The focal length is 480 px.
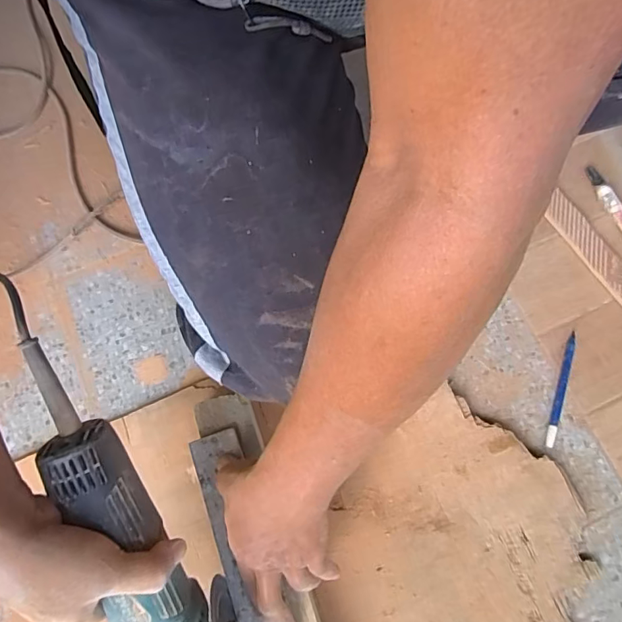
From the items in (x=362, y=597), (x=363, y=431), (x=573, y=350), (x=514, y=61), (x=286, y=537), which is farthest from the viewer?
(x=573, y=350)

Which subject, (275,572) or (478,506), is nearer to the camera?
(275,572)

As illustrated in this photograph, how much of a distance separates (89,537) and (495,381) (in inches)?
17.10

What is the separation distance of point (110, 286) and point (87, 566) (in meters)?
0.351

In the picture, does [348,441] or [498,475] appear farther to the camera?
[498,475]

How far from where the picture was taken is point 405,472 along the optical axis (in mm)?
515

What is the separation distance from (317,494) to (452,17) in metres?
0.275

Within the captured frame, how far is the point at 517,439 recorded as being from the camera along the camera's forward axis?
52.4 centimetres

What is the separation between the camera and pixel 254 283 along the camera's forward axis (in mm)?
310

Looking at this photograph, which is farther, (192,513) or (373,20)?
(192,513)

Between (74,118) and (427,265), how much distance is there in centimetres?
63.1

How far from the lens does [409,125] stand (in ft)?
0.548

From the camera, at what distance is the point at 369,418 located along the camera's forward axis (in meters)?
0.245

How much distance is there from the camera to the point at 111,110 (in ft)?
1.155

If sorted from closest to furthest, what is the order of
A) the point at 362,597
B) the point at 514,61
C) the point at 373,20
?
1. the point at 514,61
2. the point at 373,20
3. the point at 362,597

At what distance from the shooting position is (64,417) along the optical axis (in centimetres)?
34.5

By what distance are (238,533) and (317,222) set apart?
10.16 inches

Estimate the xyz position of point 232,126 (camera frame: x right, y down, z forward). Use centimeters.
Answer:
(-4.9, -11.6, 29.9)

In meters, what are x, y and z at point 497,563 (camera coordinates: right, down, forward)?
(0.195, 0.263, 0.496)

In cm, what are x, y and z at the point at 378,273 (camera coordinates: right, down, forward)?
(2.7, -1.5, 19.2)

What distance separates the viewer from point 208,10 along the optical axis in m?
0.314

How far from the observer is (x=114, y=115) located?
34.9 centimetres

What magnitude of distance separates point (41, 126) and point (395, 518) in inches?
25.97
